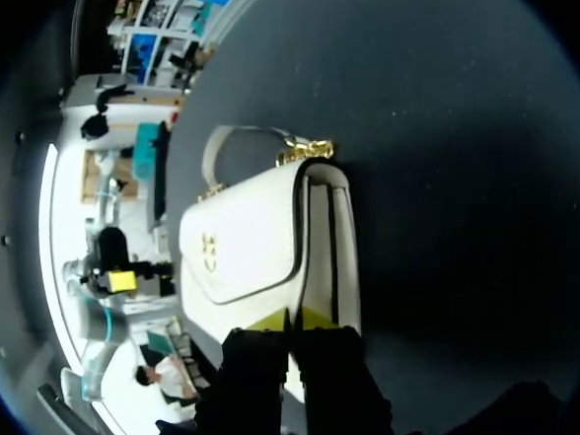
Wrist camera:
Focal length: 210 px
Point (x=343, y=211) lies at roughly 11.4 centimetres from the camera.
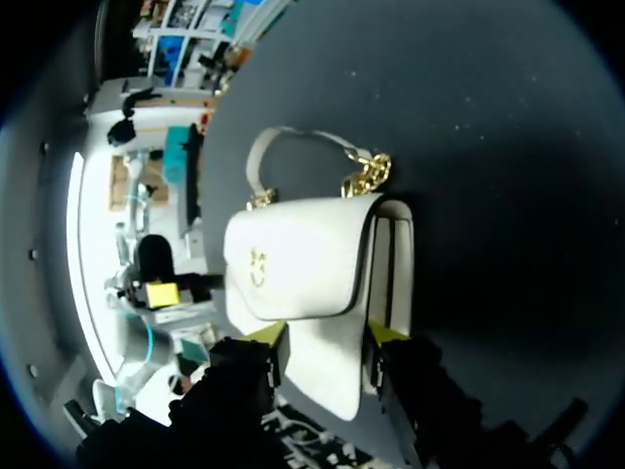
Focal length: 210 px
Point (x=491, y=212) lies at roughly 8.0 centimetres from the camera.
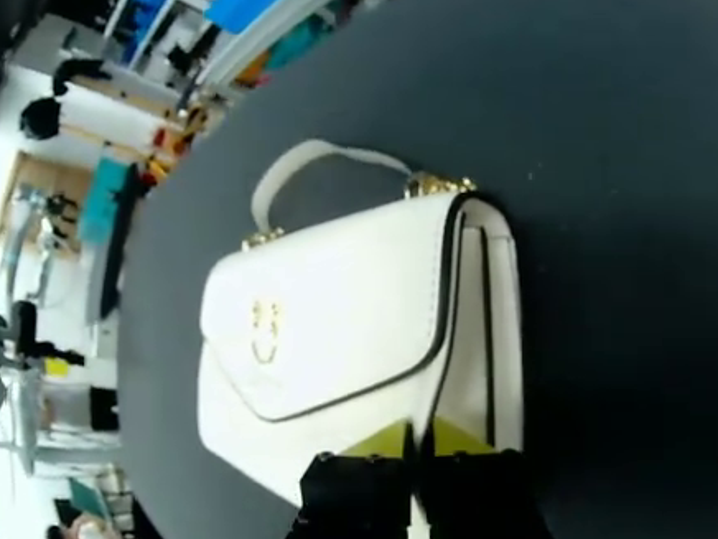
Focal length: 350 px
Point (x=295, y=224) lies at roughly 26.9 centimetres from the camera.
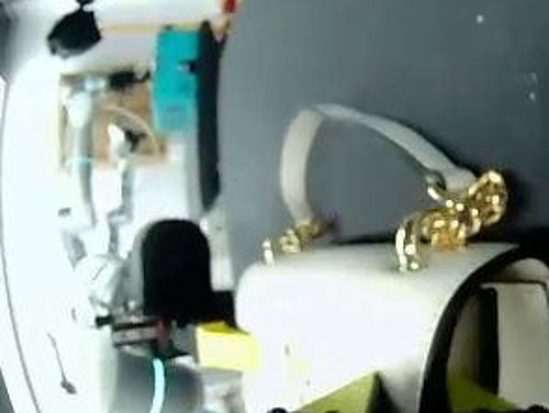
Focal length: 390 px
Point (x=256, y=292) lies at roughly 22.3 centimetres from the camera.
